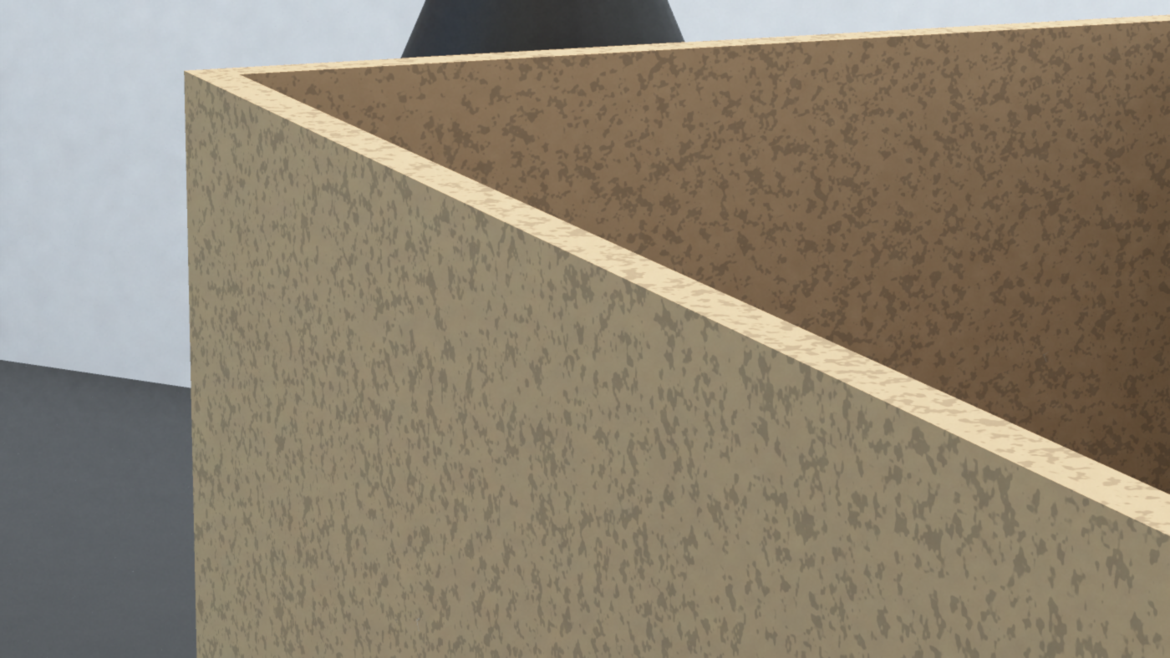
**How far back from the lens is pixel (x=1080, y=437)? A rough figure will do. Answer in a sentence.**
Measured from the camera, pixel (x=1080, y=437) is 568 millimetres away.

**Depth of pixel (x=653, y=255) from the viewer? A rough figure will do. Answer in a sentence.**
Pixel (x=653, y=255) sits 522 millimetres from the camera.

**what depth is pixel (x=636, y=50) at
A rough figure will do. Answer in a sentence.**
The distance between the lens and pixel (x=636, y=50) is 514 millimetres.

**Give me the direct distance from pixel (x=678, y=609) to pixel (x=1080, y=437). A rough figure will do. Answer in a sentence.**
A straight line from pixel (x=678, y=609) to pixel (x=1080, y=437) would be 246 millimetres long.

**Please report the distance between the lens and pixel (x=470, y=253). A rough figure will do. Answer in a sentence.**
The range from the camera to pixel (x=470, y=253) is 383 millimetres.

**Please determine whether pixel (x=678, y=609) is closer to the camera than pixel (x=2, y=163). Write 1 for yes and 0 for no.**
1

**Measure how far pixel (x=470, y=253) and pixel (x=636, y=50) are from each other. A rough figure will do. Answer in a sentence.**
Going straight from pixel (x=470, y=253) to pixel (x=636, y=50) covers 138 millimetres.

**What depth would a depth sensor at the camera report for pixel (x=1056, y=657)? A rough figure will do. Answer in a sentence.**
The image puts pixel (x=1056, y=657) at a depth of 267 millimetres.

